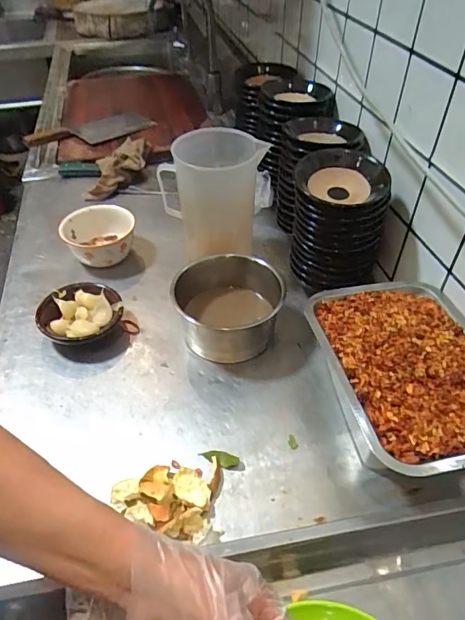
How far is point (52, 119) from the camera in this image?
4.045 ft

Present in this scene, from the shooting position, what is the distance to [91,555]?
308 millimetres

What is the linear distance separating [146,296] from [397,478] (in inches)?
17.68

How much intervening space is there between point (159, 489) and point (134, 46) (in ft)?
5.316

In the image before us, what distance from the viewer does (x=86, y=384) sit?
1.975 feet

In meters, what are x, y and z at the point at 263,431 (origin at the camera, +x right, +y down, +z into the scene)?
(0.038, 0.149, 0.553)

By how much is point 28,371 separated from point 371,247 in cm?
51.1

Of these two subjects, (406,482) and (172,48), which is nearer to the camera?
(406,482)

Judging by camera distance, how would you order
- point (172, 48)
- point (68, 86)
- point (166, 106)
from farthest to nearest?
1. point (172, 48)
2. point (68, 86)
3. point (166, 106)

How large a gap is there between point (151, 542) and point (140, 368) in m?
0.329

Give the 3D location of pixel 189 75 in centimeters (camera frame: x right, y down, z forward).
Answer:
(-13.7, -74.5, 141.6)

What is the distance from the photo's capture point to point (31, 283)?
2.445 feet

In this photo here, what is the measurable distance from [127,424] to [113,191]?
54.2cm

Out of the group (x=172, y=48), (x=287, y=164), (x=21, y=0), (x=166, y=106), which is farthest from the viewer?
(x=21, y=0)

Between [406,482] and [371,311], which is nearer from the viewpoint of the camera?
[406,482]

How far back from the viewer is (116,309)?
66.5 centimetres

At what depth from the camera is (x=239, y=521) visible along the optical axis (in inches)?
18.77

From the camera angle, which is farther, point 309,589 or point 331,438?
point 331,438

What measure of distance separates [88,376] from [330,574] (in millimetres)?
378

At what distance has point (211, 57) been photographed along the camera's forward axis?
128.9 cm

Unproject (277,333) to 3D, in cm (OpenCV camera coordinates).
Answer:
(6.7, 3.5, 66.9)

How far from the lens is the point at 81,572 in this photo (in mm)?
308

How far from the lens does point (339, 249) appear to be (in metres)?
0.629
